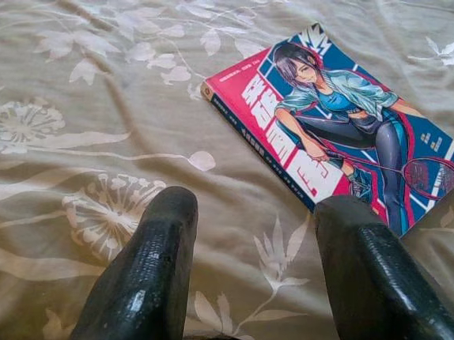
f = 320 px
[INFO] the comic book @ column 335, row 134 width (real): 0.203 m
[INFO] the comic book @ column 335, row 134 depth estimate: 0.270 m
